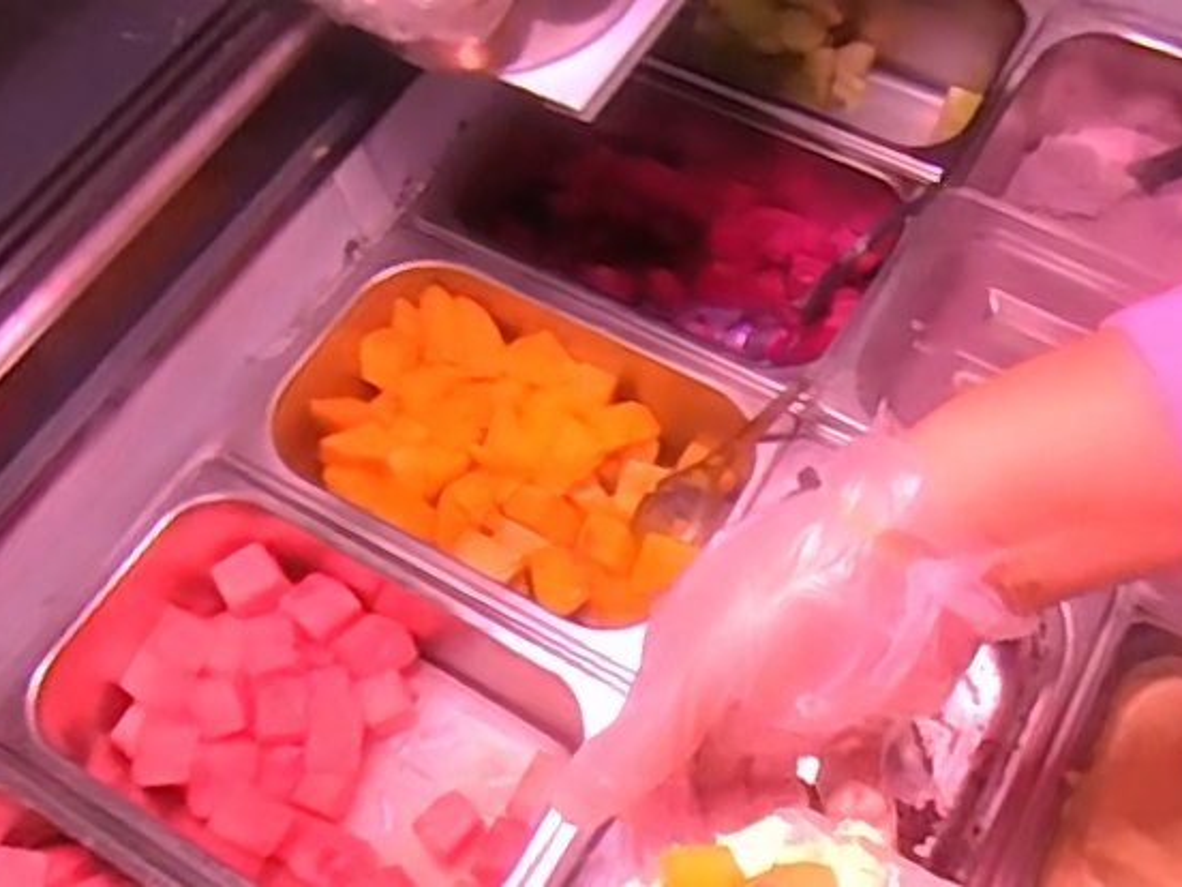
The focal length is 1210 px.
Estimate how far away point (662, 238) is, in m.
0.662
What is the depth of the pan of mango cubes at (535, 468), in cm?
64.7
